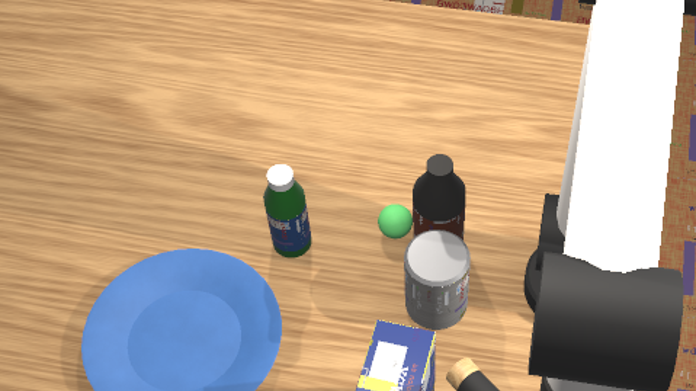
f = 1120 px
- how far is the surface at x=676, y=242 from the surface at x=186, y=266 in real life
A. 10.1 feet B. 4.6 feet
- B
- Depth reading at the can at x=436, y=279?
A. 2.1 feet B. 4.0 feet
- B
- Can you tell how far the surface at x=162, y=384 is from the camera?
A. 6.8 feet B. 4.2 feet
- B
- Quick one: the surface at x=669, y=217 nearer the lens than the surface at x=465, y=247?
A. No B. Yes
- A
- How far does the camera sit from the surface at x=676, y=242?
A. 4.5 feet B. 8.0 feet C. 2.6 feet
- B
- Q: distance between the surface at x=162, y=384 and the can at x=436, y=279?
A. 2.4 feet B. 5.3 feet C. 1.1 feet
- C
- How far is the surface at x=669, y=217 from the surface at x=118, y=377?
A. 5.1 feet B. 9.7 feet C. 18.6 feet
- A
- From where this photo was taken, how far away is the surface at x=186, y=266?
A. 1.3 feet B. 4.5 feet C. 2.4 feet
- B
